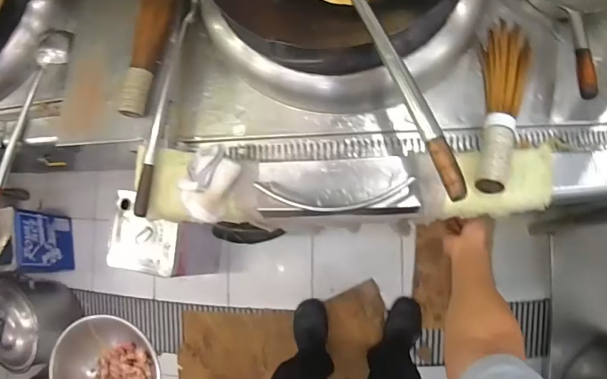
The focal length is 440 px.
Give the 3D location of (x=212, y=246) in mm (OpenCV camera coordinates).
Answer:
(-313, 198, 1477)

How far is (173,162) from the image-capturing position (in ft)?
2.470

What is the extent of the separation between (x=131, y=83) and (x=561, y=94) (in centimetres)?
78.9

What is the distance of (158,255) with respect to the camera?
1269 mm

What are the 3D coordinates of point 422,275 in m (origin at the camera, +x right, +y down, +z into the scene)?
(0.408, 0.302, 1.447)

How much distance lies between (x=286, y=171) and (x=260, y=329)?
1.005m

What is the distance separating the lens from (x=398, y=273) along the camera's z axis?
1.497 meters

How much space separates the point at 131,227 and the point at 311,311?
679 millimetres

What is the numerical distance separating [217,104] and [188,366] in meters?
1.221

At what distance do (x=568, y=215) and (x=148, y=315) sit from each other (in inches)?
61.65

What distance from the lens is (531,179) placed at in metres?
0.631

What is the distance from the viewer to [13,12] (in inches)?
34.40

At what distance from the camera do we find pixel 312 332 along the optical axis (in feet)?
4.821

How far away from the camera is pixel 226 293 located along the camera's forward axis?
159.9cm

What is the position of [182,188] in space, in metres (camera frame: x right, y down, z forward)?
(-0.196, 0.001, 0.691)

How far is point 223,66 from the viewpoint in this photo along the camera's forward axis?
79.8 centimetres

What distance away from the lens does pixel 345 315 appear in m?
1.455
